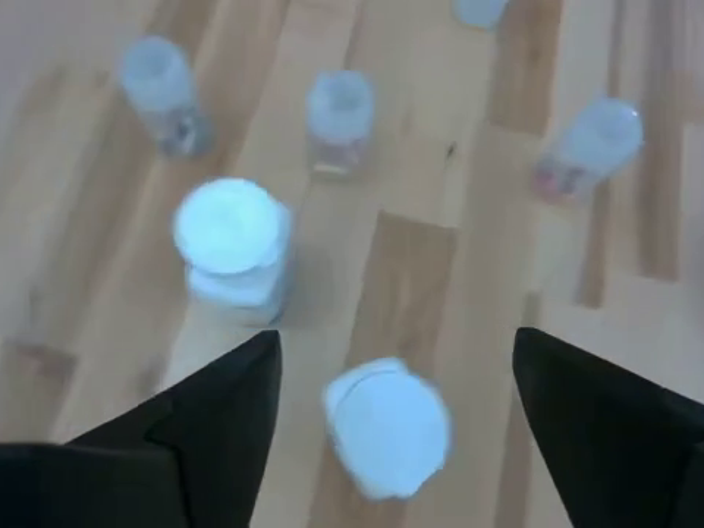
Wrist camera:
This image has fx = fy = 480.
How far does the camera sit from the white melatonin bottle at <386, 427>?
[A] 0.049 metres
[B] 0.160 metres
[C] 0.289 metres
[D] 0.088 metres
[B] 0.160 metres
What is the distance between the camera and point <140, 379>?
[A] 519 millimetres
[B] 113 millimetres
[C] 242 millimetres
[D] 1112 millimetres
[C] 242 millimetres
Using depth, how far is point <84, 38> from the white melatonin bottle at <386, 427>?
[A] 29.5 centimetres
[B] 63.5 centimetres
[A] 29.5 centimetres
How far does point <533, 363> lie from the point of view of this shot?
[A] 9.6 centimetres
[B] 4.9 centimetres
[A] 9.6 centimetres
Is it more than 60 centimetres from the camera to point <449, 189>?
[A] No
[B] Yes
[A] No
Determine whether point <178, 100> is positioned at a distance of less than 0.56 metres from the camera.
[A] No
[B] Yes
[B] Yes
